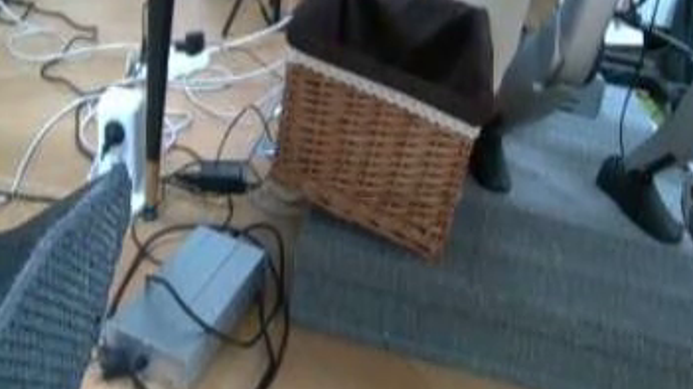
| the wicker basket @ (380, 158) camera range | 989 mm |
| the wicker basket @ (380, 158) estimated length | 288 mm |
